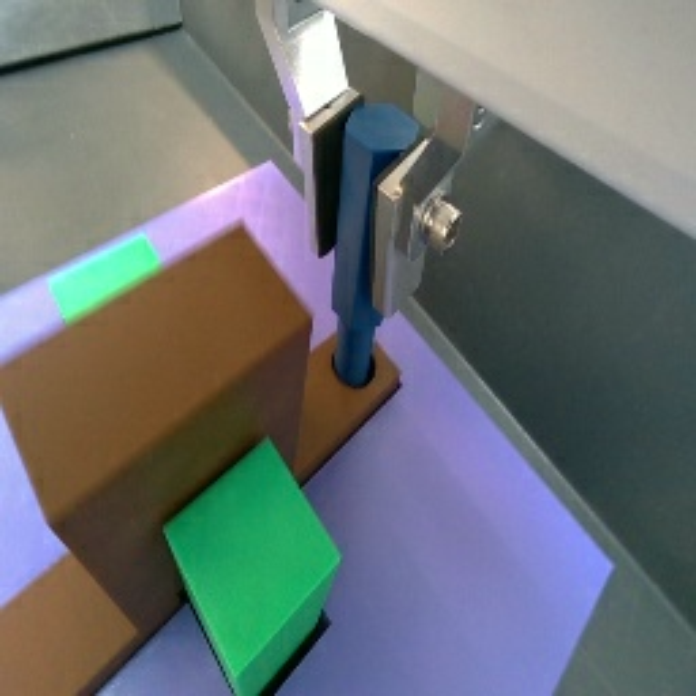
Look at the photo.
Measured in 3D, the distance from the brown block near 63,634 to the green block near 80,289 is 8 centimeters.
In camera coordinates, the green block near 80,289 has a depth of 12 centimeters.
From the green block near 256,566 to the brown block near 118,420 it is 4 centimeters.
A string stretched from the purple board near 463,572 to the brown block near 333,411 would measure 7 centimeters.
